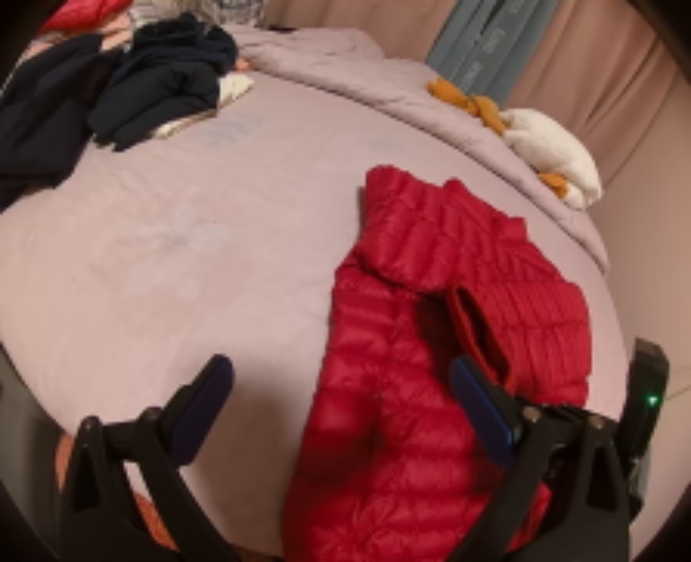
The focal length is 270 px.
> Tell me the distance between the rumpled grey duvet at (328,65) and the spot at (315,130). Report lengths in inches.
13.8
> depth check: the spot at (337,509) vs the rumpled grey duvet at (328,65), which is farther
rumpled grey duvet at (328,65)
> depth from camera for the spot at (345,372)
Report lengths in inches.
7.8
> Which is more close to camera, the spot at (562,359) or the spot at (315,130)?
spot at (562,359)
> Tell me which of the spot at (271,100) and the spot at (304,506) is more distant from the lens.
spot at (271,100)
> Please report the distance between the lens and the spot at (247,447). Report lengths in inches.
6.2
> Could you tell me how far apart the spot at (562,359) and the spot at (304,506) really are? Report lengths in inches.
12.8
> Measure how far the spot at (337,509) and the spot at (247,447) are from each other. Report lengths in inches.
3.1
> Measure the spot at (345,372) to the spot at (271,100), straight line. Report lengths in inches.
21.7
